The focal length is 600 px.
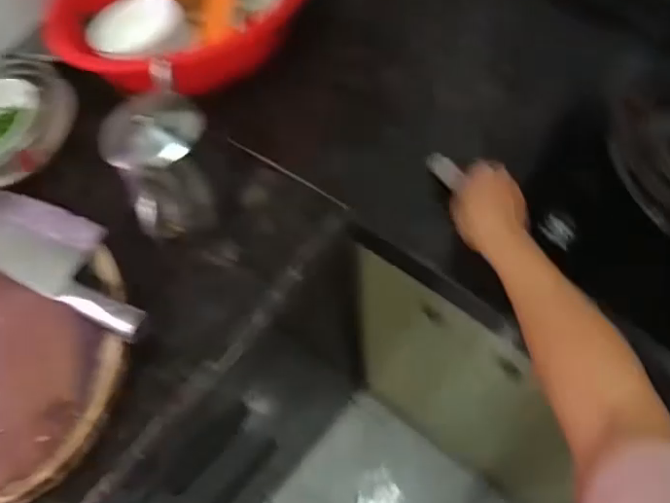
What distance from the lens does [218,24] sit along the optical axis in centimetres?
73.3

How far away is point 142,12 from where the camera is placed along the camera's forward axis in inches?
26.43

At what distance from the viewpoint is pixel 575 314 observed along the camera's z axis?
42.4 centimetres

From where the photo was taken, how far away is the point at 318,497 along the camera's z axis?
48.92 inches

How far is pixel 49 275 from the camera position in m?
0.613

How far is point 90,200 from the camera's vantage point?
0.716 metres

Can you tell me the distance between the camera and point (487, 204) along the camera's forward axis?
556 mm

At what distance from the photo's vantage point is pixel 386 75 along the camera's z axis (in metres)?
0.801

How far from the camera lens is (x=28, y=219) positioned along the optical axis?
65.4cm
